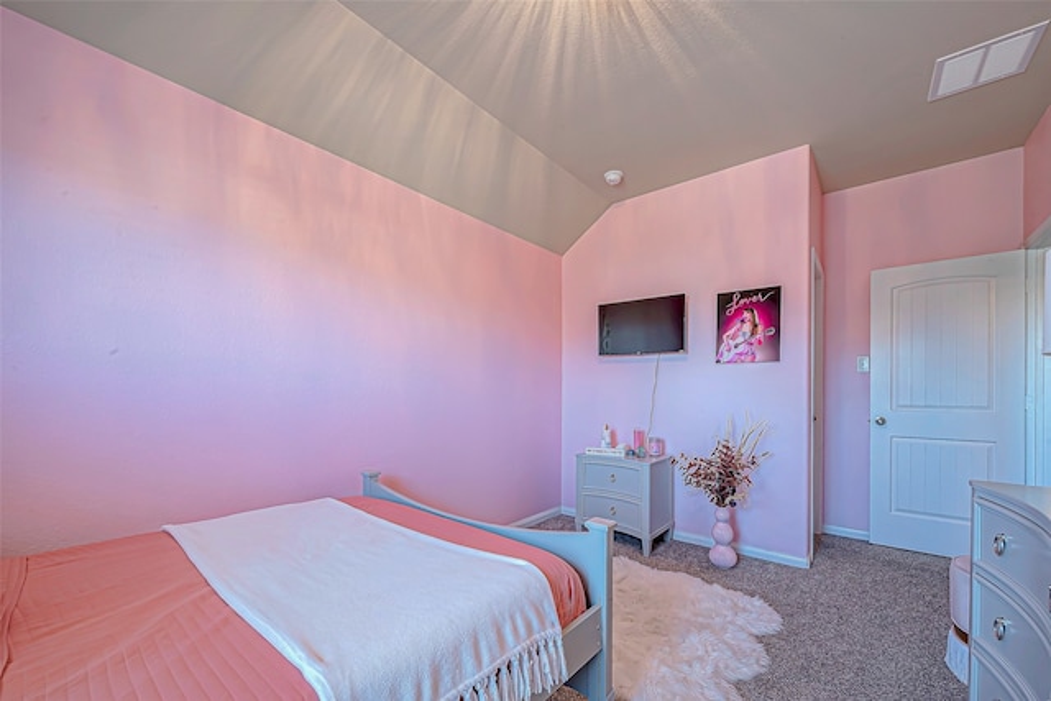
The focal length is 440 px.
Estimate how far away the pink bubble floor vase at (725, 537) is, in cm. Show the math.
Edges: (718, 507), (724, 569)
Actual span ≈ 38.7 cm
Span in the image = √((724 − 718)² + (569 − 507)²) = 62 px
Distance = focal length × actual span / span in the image = 440 × 38.7 / 62 = 274.6 cm
